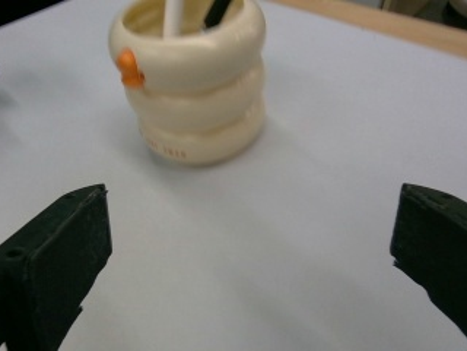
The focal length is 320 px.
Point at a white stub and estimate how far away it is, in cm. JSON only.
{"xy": [172, 18], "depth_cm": 20.0}
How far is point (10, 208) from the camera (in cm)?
23.6
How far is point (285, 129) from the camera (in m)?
0.263
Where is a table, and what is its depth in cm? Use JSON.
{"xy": [350, 146], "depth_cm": 24.4}
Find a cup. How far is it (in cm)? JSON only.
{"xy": [194, 81], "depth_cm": 17.9}
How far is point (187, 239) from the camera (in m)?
0.206
